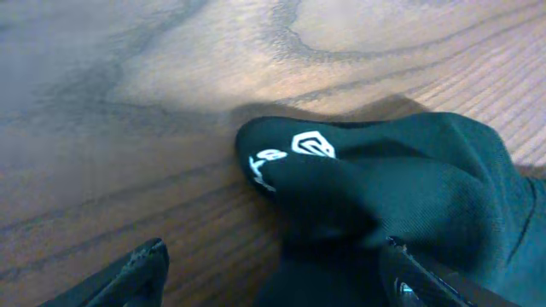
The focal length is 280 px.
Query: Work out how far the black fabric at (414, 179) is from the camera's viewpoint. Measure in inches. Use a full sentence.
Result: Measured from the camera, the black fabric at (414, 179) is 4.1 in away.
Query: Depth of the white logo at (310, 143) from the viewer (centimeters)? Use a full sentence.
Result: From the viewpoint of this photo, the white logo at (310, 143) is 11.4 cm away.
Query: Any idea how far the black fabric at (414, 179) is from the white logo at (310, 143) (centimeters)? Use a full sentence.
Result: The estimated distance from the white logo at (310, 143) to the black fabric at (414, 179) is 4.2 cm.
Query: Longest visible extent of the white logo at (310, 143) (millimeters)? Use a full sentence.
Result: The overall length of the white logo at (310, 143) works out to 17 mm.
